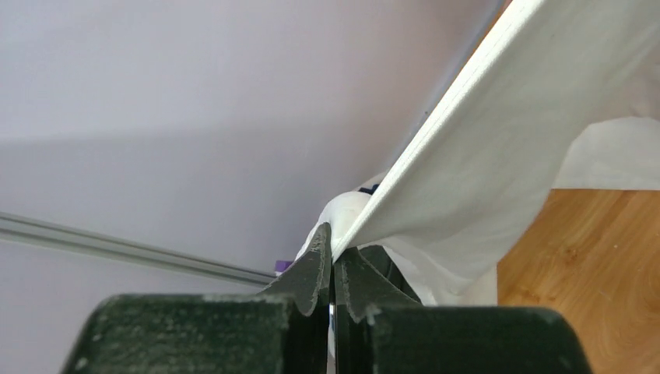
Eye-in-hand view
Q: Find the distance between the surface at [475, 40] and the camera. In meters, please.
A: ~0.808 m
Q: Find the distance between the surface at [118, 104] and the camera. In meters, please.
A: ~0.564 m
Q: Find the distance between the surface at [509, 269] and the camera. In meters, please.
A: ~0.570 m
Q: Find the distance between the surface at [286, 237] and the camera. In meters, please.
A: ~0.844 m
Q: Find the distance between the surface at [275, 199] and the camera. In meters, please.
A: ~0.782 m
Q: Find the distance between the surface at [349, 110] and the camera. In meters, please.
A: ~0.757 m
